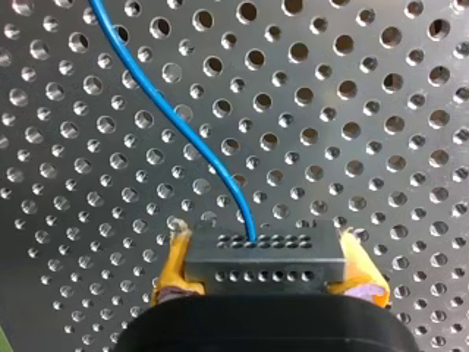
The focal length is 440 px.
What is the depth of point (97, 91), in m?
0.220
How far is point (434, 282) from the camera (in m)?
0.250
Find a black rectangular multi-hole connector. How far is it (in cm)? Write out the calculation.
Location: (287, 263)
Opposite edges: (186, 259), (343, 257)
Size in the image = sqrt((343 - 186)^2 + (259 - 257)^2) = 157 px
Actual size: about 4.2 cm
Distance from the camera = focal length * actual size / size in the image = 440 * 4.2 / 157 = 11.8 cm
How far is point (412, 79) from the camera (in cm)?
20.2
